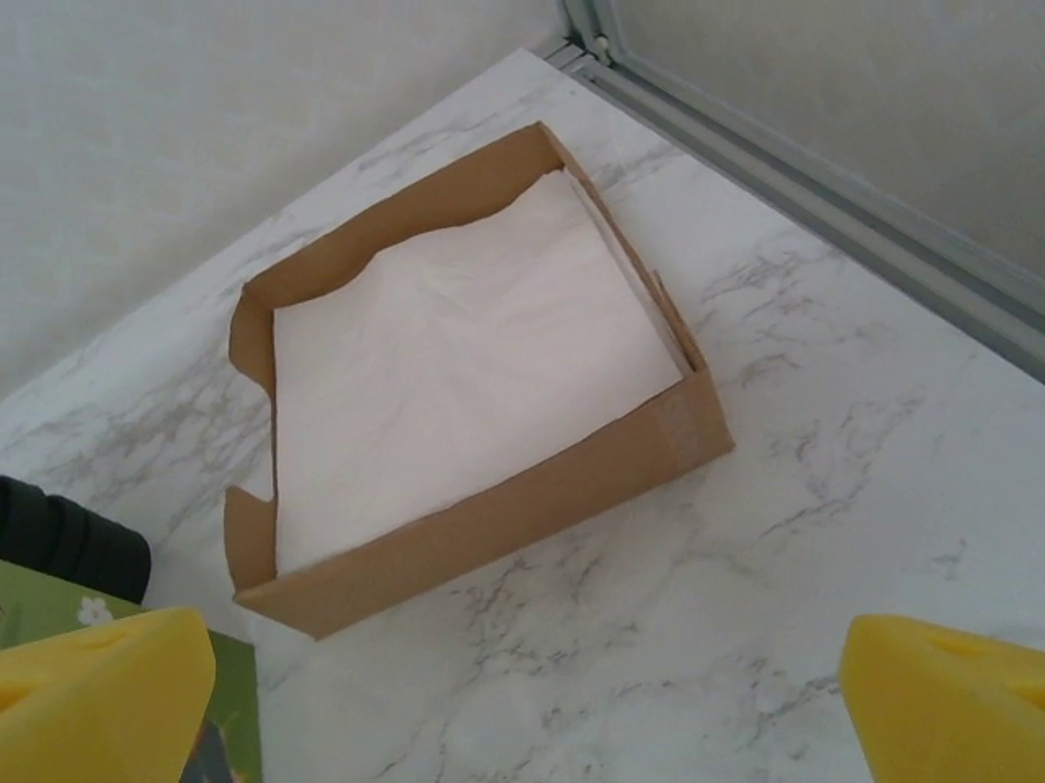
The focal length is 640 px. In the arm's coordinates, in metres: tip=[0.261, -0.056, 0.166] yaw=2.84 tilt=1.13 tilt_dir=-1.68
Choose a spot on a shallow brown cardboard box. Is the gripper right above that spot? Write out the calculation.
Shallow brown cardboard box: at (673, 433)
Going straight down, the gripper lands at: (710, 781)
Offset right in the picture ~ 0.011 m (as if seen from straight overhead; perspective puts the point's pixel left of the landing spot)
Offset up in the picture ~ 0.109 m
Picture right, in the arm's axes = (cos(yaw), sin(yaw)) = (cos(2.84), sin(2.84)) = (-0.955, 0.297)
Picture up, in the arm's axes = (-sin(yaw), cos(yaw)) = (-0.297, -0.955)
Move = offset right * picture right + offset up * picture up = 0.011 * (-0.955, 0.297) + 0.109 * (-0.297, -0.955) = (-0.043, -0.101) m
New position = tip + move = (0.261, -0.056) + (-0.043, -0.101) = (0.218, -0.157) m
Length of the move = sqrt((-0.043)**2 + (-0.101)**2) = 0.110 m
Lined up (within 0.02 m)? 0.110 >= 0.02, so no
